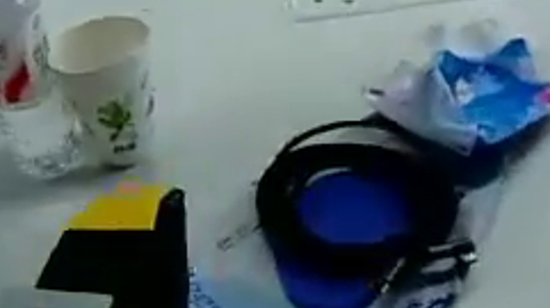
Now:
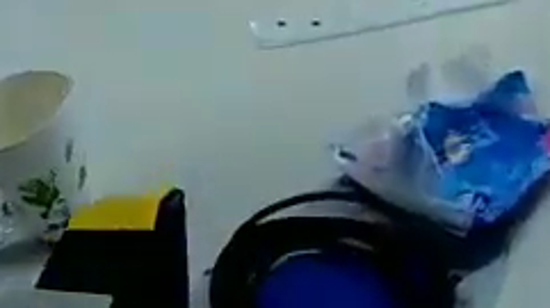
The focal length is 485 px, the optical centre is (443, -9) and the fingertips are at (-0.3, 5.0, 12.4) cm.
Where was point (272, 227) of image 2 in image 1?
[309, 150]
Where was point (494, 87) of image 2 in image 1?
[499, 50]
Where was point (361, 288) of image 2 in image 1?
[382, 194]
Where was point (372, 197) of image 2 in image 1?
[395, 125]
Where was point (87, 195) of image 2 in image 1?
[152, 123]
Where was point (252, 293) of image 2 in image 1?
[290, 201]
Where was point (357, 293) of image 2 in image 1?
[378, 198]
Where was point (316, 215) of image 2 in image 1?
[347, 142]
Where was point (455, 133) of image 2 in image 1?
[464, 81]
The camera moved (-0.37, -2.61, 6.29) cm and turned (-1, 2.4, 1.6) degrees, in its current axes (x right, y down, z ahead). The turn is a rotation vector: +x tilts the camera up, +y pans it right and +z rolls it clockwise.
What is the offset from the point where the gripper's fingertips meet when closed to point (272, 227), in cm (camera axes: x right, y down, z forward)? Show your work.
Match in image 1: (309, 150)
Lens distortion: too large to triangulate
Depth by eye ≈ 21.4 cm
Right of the camera ≈ -8.7 cm
Down from the camera ≈ 12.0 cm
Offset = (right, down, depth) - fingertips = (-8.7, 12.0, 21.4) - (-0.3, 5.0, 12.4) = (-8.4, 7.0, 9.0) cm
If I closed now, would that point be between the fingertips? no
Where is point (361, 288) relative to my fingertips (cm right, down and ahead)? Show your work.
Match in image 1: (382, 194)
Lens distortion: too large to triangulate
Depth by eye ≈ 19.3 cm
Right of the camera ≈ -3.8 cm
Down from the camera ≈ 13.9 cm
Offset = (right, down, depth) - fingertips = (-3.8, 13.9, 19.3) - (-0.3, 5.0, 12.4) = (-3.5, 8.9, 6.9) cm
If I closed now, would that point be between the fingertips? no
